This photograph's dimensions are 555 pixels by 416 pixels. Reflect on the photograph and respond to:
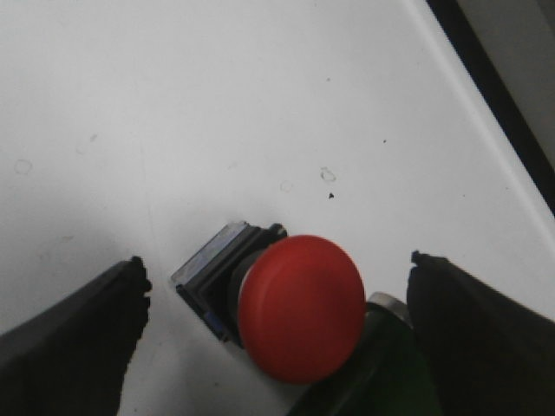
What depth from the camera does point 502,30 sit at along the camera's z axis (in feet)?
0.770

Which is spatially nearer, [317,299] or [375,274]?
[317,299]

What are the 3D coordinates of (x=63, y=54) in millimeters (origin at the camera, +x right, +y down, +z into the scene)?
(-81, -51, 161)

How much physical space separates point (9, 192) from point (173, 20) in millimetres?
93

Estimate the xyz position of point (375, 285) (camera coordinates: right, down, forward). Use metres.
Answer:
(0.049, 0.049, 0.217)

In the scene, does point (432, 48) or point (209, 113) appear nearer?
point (209, 113)

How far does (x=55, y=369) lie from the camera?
72mm

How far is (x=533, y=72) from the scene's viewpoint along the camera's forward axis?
0.781 feet

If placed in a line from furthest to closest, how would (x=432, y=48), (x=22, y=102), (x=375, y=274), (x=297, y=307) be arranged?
(x=432, y=48)
(x=375, y=274)
(x=22, y=102)
(x=297, y=307)

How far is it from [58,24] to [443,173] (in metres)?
0.202

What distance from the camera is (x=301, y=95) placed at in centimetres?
20.5

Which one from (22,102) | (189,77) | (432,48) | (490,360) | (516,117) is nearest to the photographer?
(490,360)

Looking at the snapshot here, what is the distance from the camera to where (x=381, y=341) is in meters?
0.136

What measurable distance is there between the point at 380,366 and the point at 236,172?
0.097m

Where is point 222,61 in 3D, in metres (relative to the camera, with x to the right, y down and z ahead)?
(-0.025, -0.057, 0.189)

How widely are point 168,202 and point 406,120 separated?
5.35 inches

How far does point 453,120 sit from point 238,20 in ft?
0.451

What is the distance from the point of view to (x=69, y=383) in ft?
0.254

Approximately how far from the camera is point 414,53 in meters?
0.238

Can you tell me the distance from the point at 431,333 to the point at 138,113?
132 mm

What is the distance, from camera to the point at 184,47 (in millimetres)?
182

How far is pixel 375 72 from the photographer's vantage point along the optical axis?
22.6 centimetres

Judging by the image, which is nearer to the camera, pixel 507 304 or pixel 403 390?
pixel 507 304
